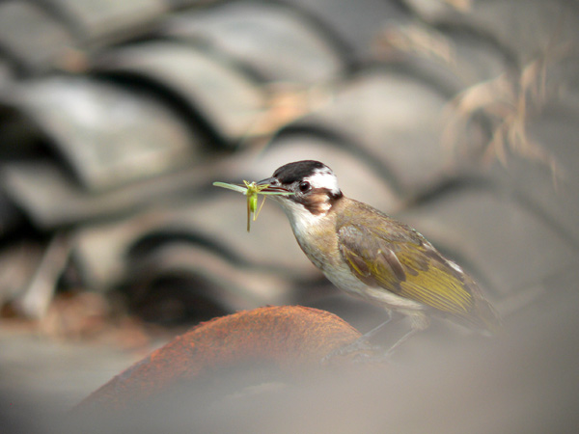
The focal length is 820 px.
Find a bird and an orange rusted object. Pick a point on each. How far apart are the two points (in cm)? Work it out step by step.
Bird: pixel (375, 253), depth ~ 42.1 cm
Orange rusted object: pixel (229, 350), depth ~ 40.5 cm
Gap across the image ~ 8.8 cm
Depth gap = 42.1 - 40.5 = 1.6 cm
Straight-line distance = sqrt(gap across the image**2 + depth gap**2) = sqrt(8.8**2 + 1.6**2) = 8.9 cm
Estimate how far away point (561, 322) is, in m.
0.35
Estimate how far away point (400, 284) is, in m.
0.42
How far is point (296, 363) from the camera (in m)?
0.40
